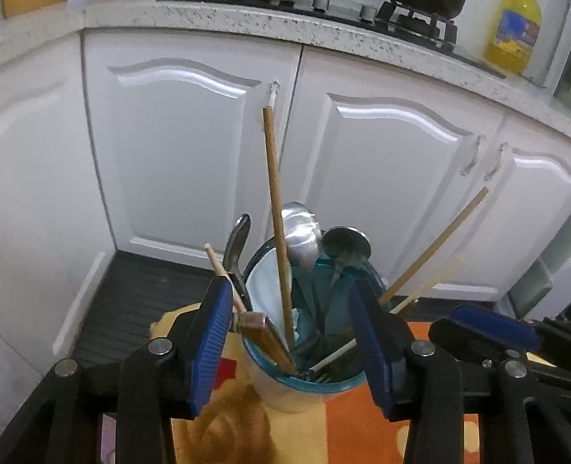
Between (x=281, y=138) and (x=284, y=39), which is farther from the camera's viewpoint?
(x=281, y=138)

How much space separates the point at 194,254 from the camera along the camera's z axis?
2.933ft

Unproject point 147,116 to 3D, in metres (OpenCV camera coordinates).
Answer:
(-0.291, -0.237, 0.606)

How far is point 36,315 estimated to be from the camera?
1.706 feet

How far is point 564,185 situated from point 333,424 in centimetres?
86.2

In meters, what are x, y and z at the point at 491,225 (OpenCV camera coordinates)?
(0.558, -0.010, 0.757)

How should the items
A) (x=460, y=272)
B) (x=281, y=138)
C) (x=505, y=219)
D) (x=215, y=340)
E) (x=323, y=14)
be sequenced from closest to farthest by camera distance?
1. (x=215, y=340)
2. (x=323, y=14)
3. (x=281, y=138)
4. (x=505, y=219)
5. (x=460, y=272)

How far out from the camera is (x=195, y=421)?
0.262 m

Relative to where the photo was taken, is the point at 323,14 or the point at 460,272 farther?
the point at 460,272

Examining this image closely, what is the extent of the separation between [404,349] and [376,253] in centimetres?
80.1

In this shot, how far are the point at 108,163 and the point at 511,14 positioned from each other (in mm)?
1291

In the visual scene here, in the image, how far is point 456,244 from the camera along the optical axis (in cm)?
81.3

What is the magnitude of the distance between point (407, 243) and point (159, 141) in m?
0.660

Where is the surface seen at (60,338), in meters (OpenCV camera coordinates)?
(-0.541, 0.268, 0.617)

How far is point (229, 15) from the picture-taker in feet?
1.451

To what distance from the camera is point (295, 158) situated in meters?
0.663

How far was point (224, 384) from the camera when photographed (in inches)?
11.65

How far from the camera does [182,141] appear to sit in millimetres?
646

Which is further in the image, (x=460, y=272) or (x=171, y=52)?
(x=460, y=272)

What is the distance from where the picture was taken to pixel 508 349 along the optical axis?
121mm

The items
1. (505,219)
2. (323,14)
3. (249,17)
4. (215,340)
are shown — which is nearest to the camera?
(215,340)

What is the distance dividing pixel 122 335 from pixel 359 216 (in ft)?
2.276

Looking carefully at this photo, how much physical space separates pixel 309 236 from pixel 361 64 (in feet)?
1.353
